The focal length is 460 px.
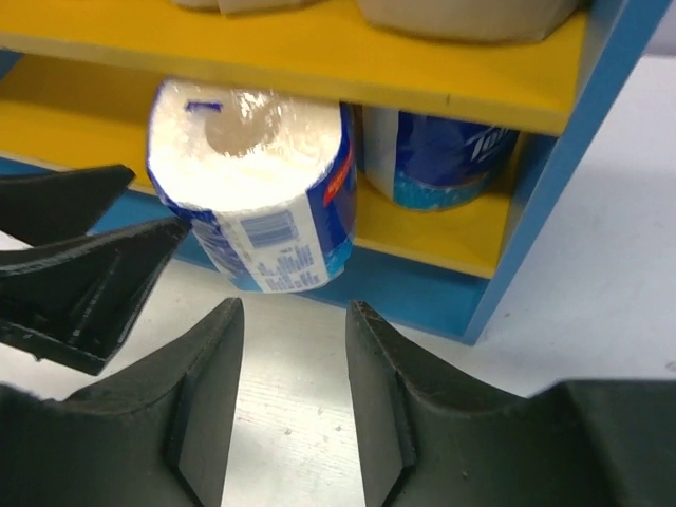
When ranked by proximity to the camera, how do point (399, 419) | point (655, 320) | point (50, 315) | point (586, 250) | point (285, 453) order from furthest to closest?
1. point (586, 250)
2. point (655, 320)
3. point (285, 453)
4. point (50, 315)
5. point (399, 419)

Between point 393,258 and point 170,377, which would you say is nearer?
point 170,377

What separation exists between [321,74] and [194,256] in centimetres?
31.9

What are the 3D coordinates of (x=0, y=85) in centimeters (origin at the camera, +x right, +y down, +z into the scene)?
(-33.6, -16.8, 42.8)

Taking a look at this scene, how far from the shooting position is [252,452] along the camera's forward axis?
0.382 m

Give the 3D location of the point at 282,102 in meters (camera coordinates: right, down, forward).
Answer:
(-0.027, -0.073, 0.221)

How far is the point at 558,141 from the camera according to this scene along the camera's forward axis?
193mm

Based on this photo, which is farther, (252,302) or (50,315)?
(252,302)

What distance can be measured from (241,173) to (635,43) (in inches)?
6.01

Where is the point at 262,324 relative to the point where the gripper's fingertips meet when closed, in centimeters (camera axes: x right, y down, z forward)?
(-5.9, 5.1, 29.0)

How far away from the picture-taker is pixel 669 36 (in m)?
0.556

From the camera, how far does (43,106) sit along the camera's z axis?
1.344 feet

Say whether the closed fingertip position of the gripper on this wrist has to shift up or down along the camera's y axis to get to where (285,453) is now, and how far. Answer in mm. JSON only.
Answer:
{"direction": "down", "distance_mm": 149}

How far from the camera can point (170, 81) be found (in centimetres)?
23.2

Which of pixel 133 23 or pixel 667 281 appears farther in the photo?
pixel 667 281

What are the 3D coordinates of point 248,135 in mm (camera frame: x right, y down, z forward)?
(-43, -56, 215)

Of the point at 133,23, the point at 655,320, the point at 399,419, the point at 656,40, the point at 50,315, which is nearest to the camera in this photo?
the point at 399,419

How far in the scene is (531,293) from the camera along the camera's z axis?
434mm

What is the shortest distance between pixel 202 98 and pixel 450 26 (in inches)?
4.75

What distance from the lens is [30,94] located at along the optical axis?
1.375 feet

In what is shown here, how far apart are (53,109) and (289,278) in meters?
0.316

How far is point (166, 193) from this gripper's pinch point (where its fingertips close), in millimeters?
99

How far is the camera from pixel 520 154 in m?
0.321

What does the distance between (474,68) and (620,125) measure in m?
0.415

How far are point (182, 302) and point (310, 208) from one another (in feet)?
0.953

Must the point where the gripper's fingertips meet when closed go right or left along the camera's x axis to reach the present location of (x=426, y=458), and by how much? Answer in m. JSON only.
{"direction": "right", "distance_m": 0.025}

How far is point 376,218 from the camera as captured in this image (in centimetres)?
31.9
